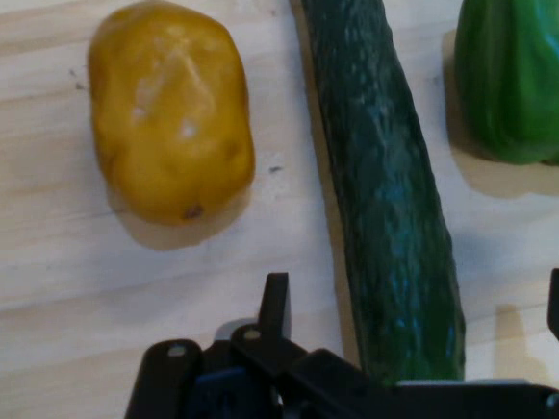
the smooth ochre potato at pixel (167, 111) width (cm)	5.5
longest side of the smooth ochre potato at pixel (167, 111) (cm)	8.6
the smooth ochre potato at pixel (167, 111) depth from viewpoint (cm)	20.0
